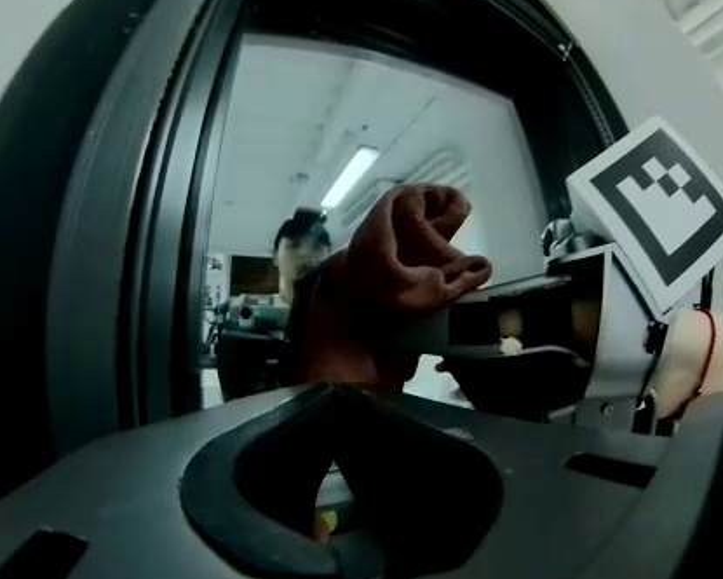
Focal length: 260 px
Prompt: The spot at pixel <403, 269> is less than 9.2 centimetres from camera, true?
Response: No.

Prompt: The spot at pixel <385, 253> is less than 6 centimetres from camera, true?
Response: No.

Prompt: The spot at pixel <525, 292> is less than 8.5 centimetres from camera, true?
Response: No.

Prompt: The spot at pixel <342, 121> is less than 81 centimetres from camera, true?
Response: No.

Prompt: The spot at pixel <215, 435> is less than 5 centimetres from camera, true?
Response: No.

